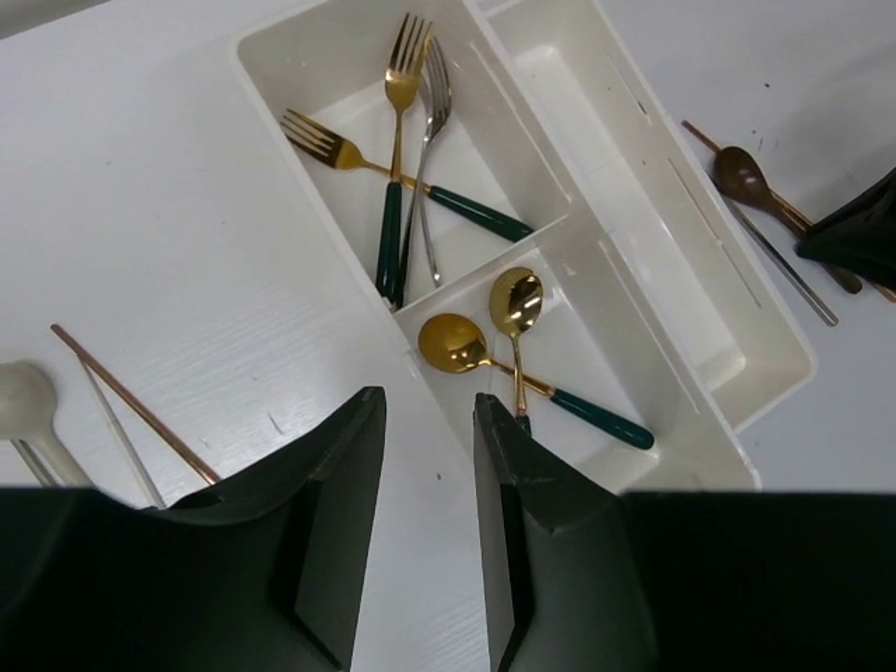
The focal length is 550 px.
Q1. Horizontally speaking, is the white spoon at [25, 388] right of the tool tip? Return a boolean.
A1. False

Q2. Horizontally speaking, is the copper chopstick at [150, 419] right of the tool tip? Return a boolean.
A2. False

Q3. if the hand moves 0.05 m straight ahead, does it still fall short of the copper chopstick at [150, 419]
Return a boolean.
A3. True

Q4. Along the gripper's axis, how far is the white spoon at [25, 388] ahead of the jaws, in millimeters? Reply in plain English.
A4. The forward offset of the white spoon at [25, 388] from the gripper's fingertips along the approach axis is 106 mm.

